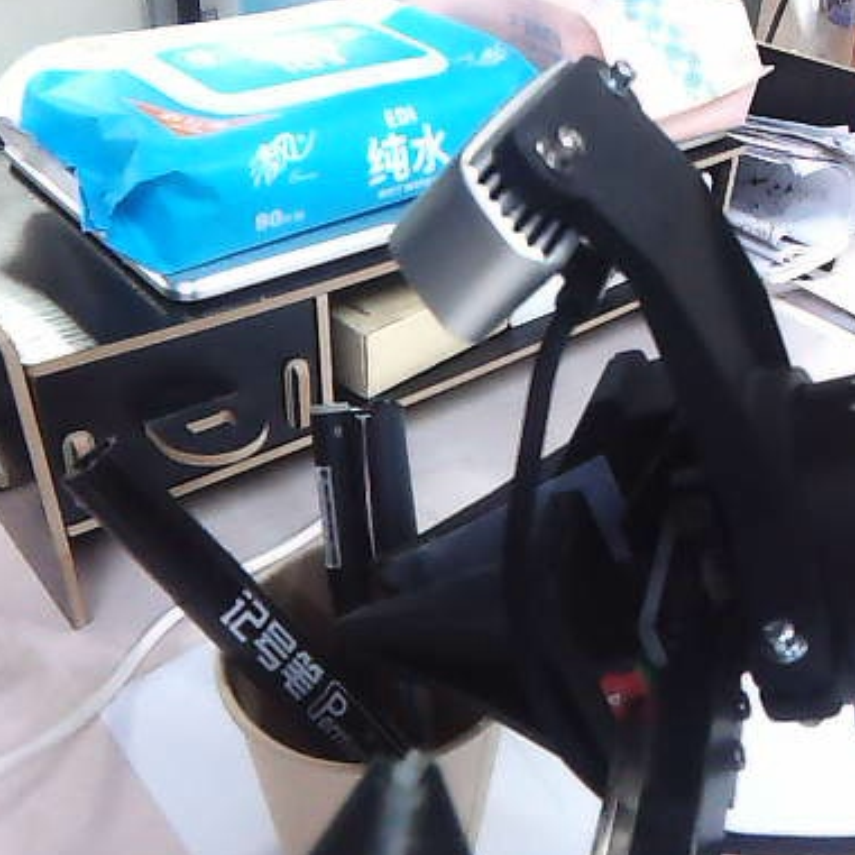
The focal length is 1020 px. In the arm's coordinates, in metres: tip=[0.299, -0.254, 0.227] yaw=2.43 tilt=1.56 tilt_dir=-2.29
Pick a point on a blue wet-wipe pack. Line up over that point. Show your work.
Blue wet-wipe pack: at (277, 115)
Spot straight below the gripper: below the image
Error right in the image ≈ -0.073 m
Error up in the image ≈ 0.292 m
Image right, in the arm's axes = (cos(yaw), sin(yaw)) = (cos(2.43), sin(2.43)) = (-0.757, 0.653)
Image up, in the arm's axes = (-sin(yaw), cos(yaw)) = (-0.653, -0.757)
Move = error right × image right + error up × image up = -0.073 × (-0.757, 0.653) + 0.292 × (-0.653, -0.757) = (-0.135, -0.269) m
New position = tip + move = (0.299, -0.254) + (-0.135, -0.269) = (0.164, -0.523) m
Length of the move = √((-0.135)² + (-0.269)²) = 0.301 m
Lined up already (within 0.02 m)? 0.301 ≥ 0.02, so no
